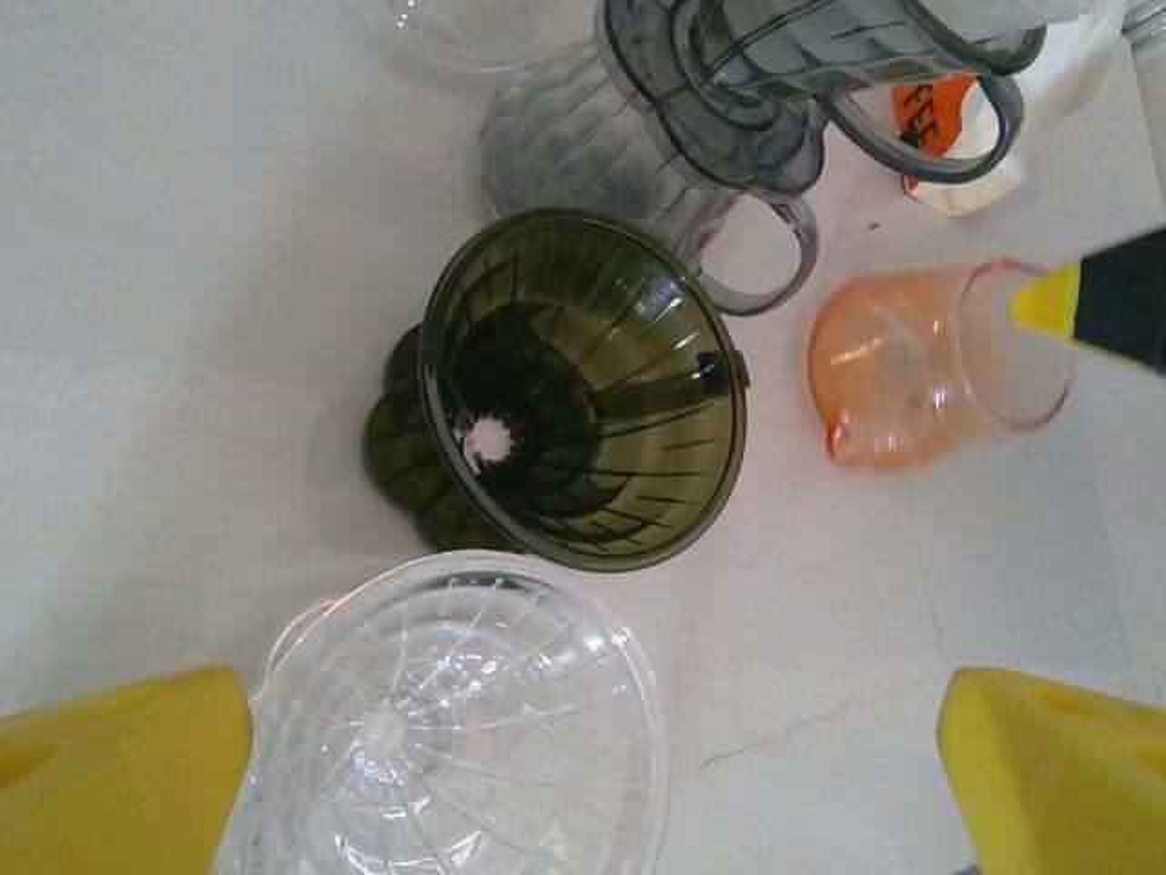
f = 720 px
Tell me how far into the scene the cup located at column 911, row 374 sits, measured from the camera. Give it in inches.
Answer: 12.2 inches
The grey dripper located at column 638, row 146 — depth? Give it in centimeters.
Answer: 22.7 centimeters
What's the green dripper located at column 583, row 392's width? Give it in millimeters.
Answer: 122 millimeters
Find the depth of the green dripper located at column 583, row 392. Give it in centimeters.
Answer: 25.8 centimeters
